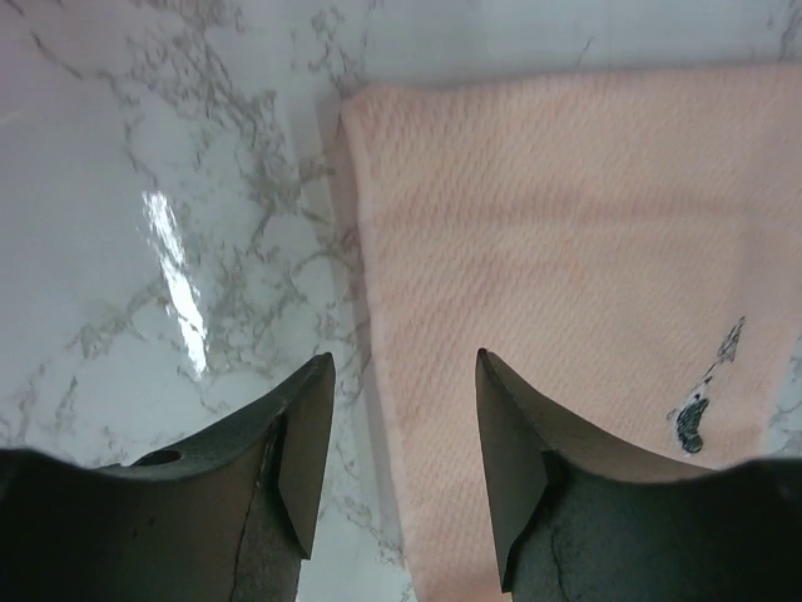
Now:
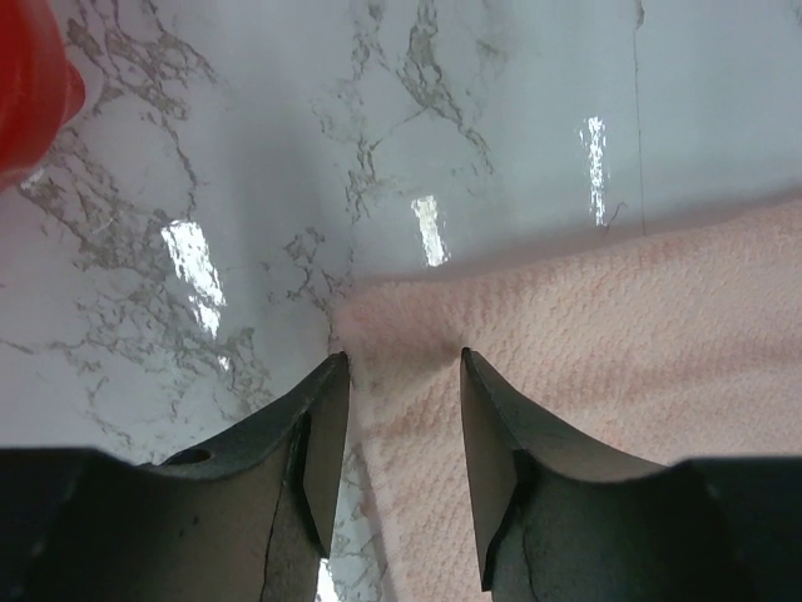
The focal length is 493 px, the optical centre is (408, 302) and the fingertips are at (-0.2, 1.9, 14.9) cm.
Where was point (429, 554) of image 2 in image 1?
[409, 357]
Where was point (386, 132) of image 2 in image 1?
out of view
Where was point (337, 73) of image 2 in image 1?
out of view
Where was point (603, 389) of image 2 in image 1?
[561, 208]
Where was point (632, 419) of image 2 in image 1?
[586, 242]
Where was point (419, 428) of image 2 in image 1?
[408, 221]
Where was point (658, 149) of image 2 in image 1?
out of view
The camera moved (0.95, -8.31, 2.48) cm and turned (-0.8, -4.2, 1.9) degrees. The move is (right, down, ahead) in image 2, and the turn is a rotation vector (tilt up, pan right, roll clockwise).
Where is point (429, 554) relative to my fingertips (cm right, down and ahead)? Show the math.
Same point in image 1: (409, 357)
Lens distortion: small
Without the rotation = (409, 357) rotated by (0.8, 4.2, -1.9) degrees = (447, 350)
Disparity in y = 350 − 554 = -204 px
Pixels from centre = 350 − 302 = 48 px
Depth = (focal length × move down − pixels from centre × move ahead) / disparity = (493 × (-8.31) − 48 × 2.48) / (-204) = (-4096.83 − 119.04) / (-204) = -4215.87 / (-204) = 20.7 cm
Right of the camera = (x − centre x) × depth / focal length = (429 − 408) × 20.7 / 493 = 0.9 cm
Down from the camera = (y − centre y) × depth / focal length = (554 − 302) × 20.7 / 493 = 10.6 cm
From the fingertips = (right, down, depth) − fingertips = (0.9, 10.6, 20.7) − (-0.2, 1.9, 14.9) = (1.1, 8.7, 5.8) cm
Would closing now pinch that exact spot? no
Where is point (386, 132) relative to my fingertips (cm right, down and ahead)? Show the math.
Same point in image 1: out of view, so can't triangulate
Depth by eye ≈ 14.8 cm
Right of the camera = (x − centre x) × depth / focal length = (386 − 408) × 14.8 / 493 = -0.7 cm
Down from the camera = (y − centre y) × depth / focal length = (132 − 302) × 14.8 / 493 = -5.1 cm
From the fingertips = (right, down, depth) − fingertips = (-0.7, -5.1, 14.8) − (-0.2, 1.9, 14.9) = (-0.5, -7.0, -0.1) cm
Would closing now pinch that exact spot? no
